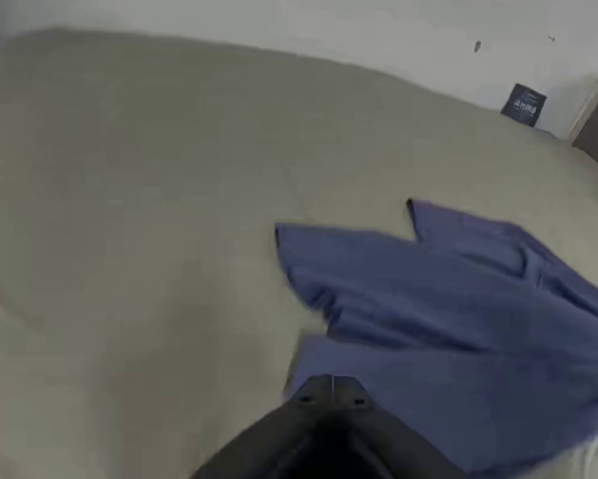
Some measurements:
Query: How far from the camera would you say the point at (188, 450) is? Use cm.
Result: The distance from the camera to the point at (188, 450) is 20.4 centimetres.
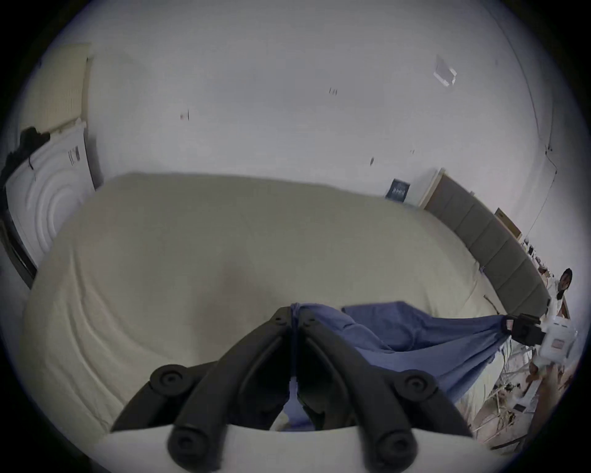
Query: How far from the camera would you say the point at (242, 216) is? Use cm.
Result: The distance from the camera to the point at (242, 216) is 52.3 centimetres.
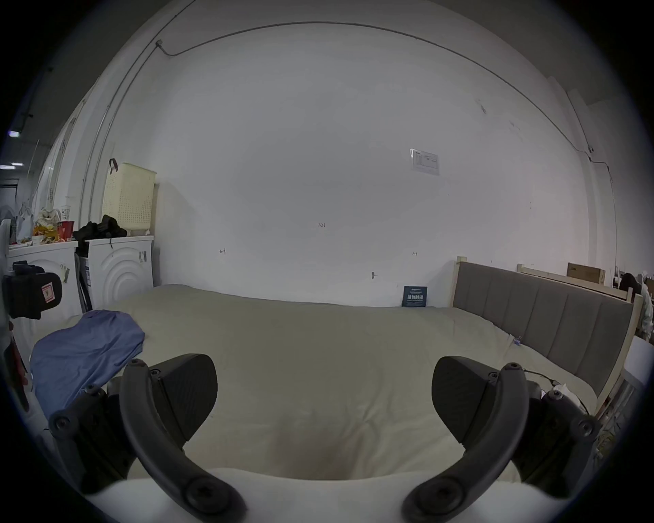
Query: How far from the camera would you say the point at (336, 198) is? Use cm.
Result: The distance from the camera to the point at (336, 198) is 112.1 centimetres.
